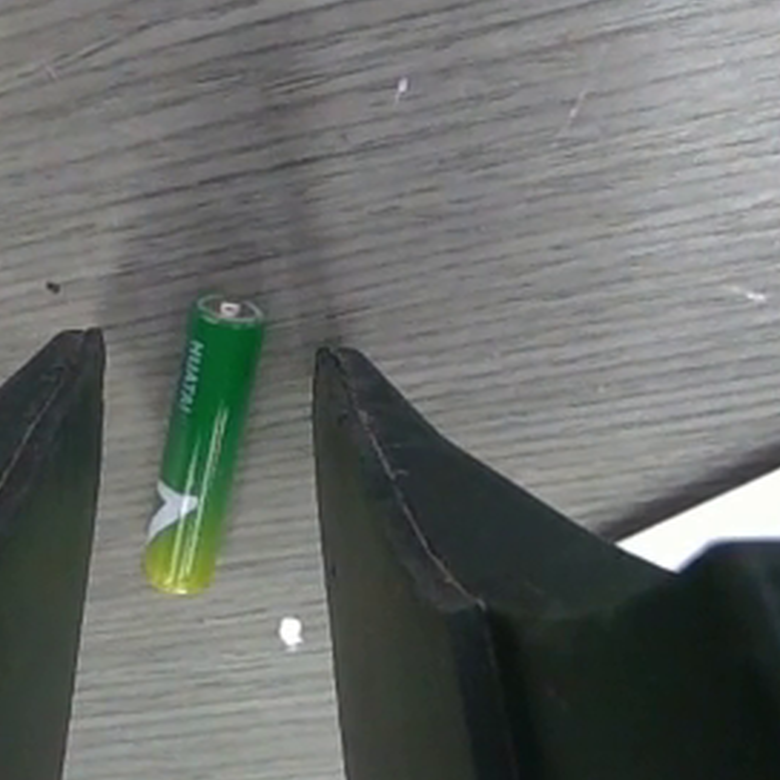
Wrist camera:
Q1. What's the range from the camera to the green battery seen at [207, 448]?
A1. 15.2 cm

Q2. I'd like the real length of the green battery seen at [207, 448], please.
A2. 4.3 cm

